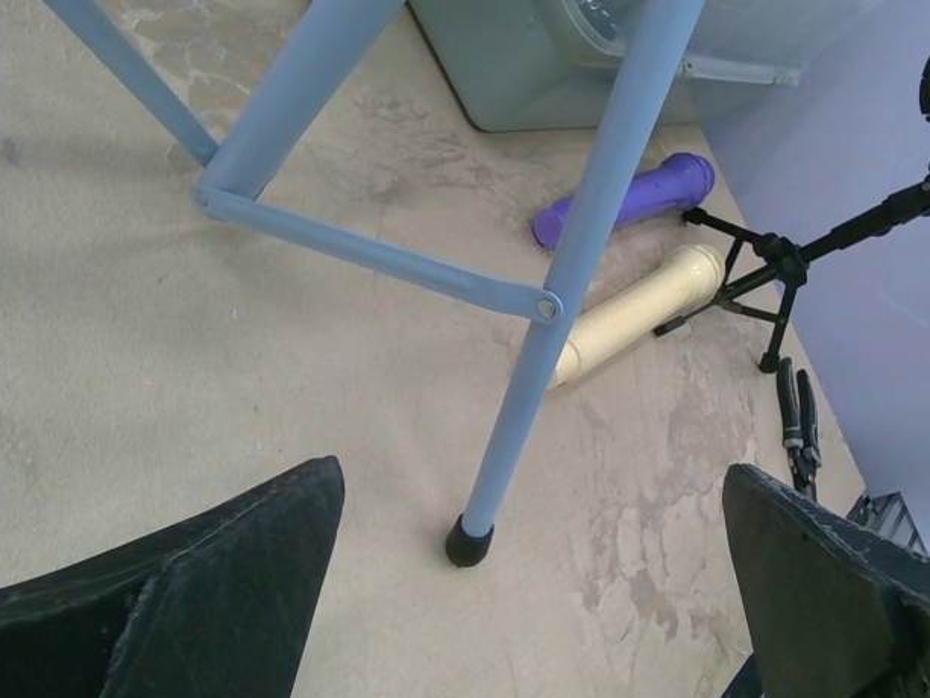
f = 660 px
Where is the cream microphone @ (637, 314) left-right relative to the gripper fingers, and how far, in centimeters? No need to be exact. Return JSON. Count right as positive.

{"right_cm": 6}

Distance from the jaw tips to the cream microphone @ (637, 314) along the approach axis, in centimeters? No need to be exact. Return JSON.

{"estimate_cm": 24}

